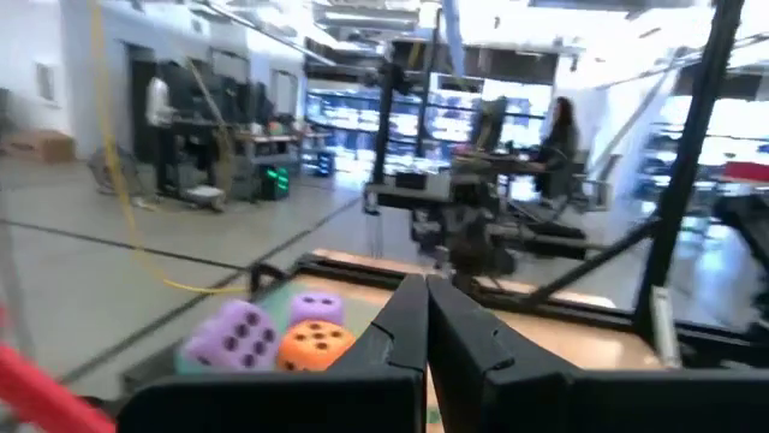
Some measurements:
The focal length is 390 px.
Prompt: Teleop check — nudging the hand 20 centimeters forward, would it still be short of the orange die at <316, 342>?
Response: Yep.

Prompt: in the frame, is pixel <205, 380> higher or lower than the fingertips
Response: Lower.

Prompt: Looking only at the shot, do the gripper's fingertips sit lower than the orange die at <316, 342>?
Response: Nope.

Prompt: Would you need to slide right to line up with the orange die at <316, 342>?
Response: Nope.

